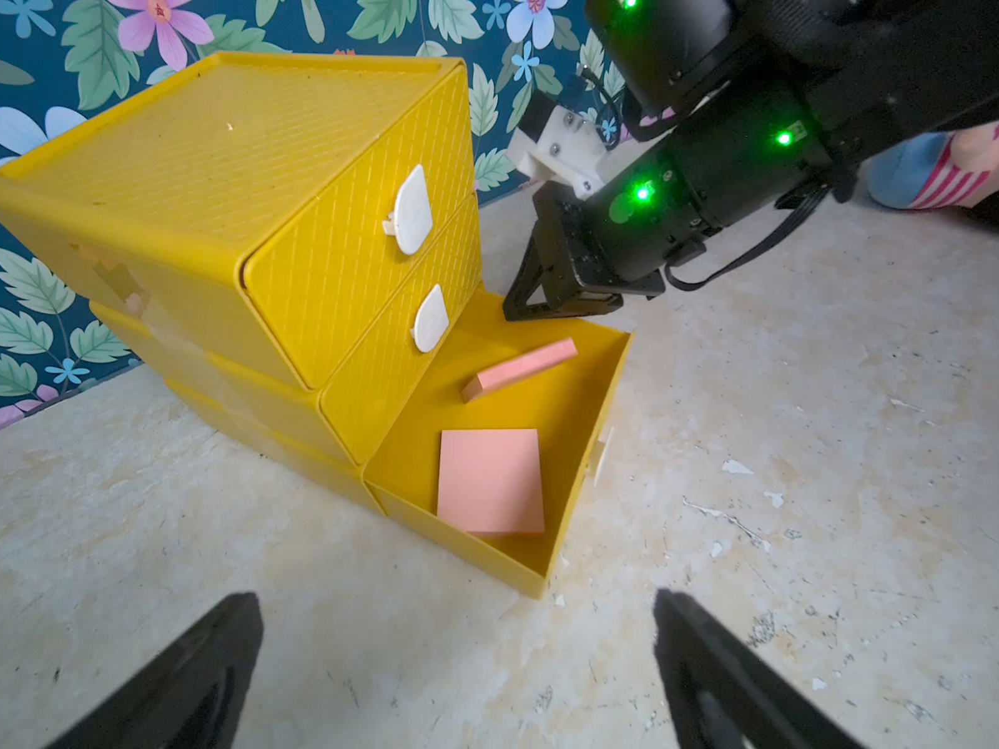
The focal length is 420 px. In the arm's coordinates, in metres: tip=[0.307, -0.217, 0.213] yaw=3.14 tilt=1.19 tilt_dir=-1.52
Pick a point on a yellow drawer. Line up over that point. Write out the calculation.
Yellow drawer: pixel (220, 148)
Where the gripper would land: (504, 708)
Offset right in the image ≈ -0.117 m
Offset up in the image ≈ 0.193 m
Image right, in the arm's axes = (cos(yaw), sin(yaw)) = (cos(3.14), sin(3.14)) = (-1.000, 0.002)
Image up, in the arm's axes = (-sin(yaw), cos(yaw)) = (-0.002, -1.000)
Move = offset right * image right + offset up * image up = -0.117 * (-1.000, 0.002) + 0.193 * (-0.002, -1.000) = (0.117, -0.193) m
New position = tip + move = (0.307, -0.217) + (0.117, -0.193) = (0.424, -0.410) m
Length of the move = sqrt(0.117^2 + (-0.193)^2) = 0.226 m
Lined up to begin with (within 0.02 m)? 0.226 >= 0.02, so no
